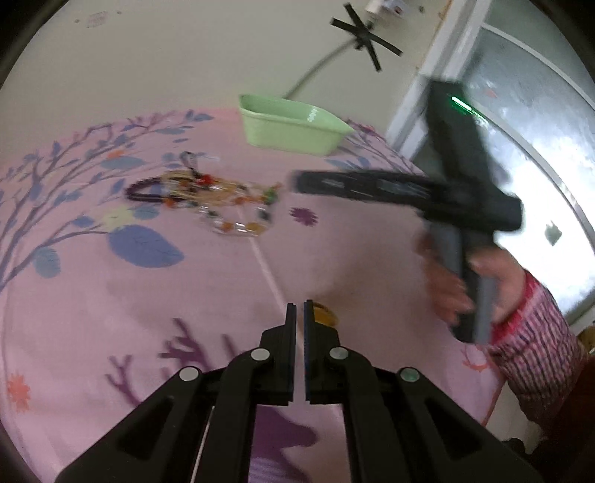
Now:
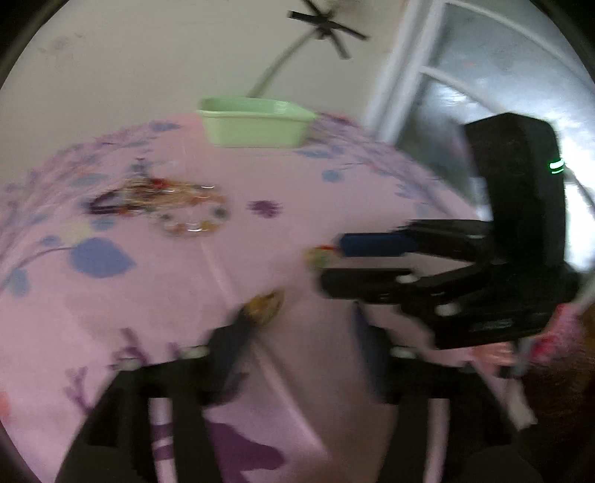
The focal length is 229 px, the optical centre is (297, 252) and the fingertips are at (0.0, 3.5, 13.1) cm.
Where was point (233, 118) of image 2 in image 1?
[273, 122]
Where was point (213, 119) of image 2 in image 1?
[252, 119]
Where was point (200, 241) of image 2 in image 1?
[247, 241]
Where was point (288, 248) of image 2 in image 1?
[330, 257]
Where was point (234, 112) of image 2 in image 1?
[275, 116]
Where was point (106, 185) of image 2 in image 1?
[143, 171]
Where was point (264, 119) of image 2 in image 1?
[303, 126]
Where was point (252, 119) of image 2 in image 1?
[292, 125]
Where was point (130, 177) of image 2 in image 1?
[170, 166]
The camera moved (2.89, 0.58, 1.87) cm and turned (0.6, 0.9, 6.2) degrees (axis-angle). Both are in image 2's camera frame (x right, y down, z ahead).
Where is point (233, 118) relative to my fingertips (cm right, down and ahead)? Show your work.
In image 1: (273, 122)
Lens distortion: too large to triangulate
Depth by eye ≈ 24.2 cm
Right of the camera ≈ -8.0 cm
Down from the camera ≈ -16.8 cm
From the fingertips = (right, down, depth) - fingertips = (-8.0, -16.8, 24.2) - (0.0, 3.5, 13.1) = (-8.0, -20.3, 11.1) cm
Between the fingers? no
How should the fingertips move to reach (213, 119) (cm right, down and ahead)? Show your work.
In image 1: (252, 119)
Lens distortion: too large to triangulate
Depth by eye ≈ 23.7 cm
Right of the camera ≈ -10.5 cm
Down from the camera ≈ -16.8 cm
From the fingertips = (right, down, depth) - fingertips = (-10.5, -16.8, 23.7) - (0.0, 3.5, 13.1) = (-10.5, -20.3, 10.6) cm
Between the fingers? no
